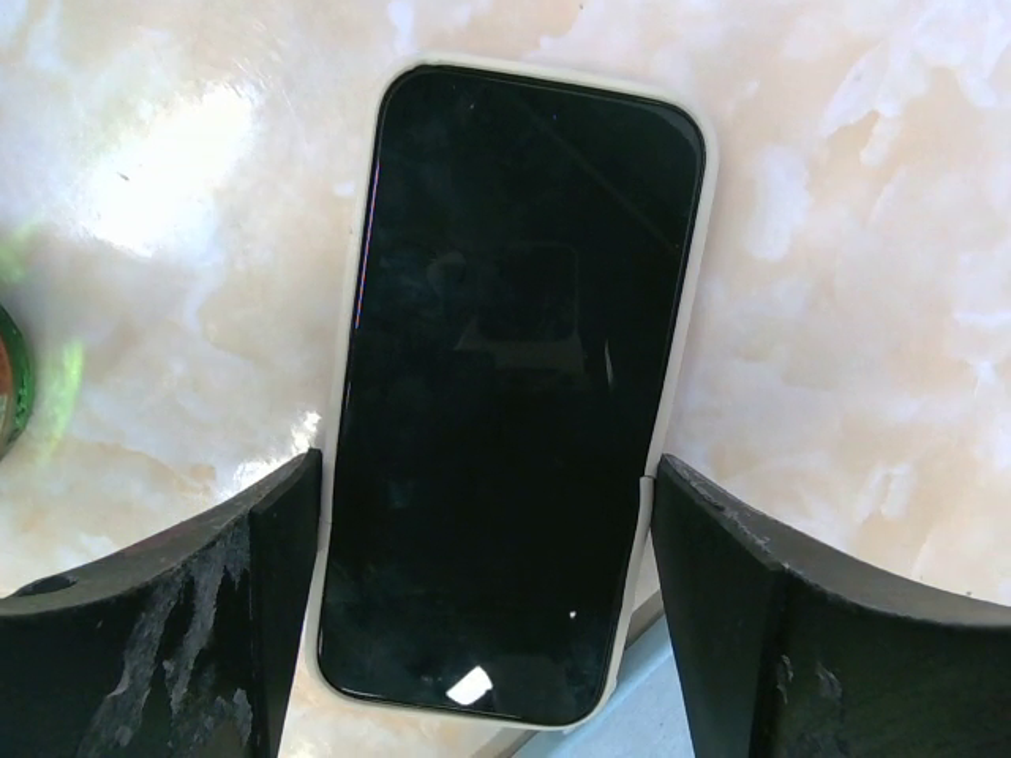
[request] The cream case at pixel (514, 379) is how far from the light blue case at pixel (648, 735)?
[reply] 4.3 inches
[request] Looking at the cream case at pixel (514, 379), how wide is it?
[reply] 2.9 inches
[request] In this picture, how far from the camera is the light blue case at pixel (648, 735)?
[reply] 6.7 inches
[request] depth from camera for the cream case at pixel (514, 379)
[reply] 5.4 inches
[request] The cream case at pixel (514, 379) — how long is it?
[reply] 5.9 inches
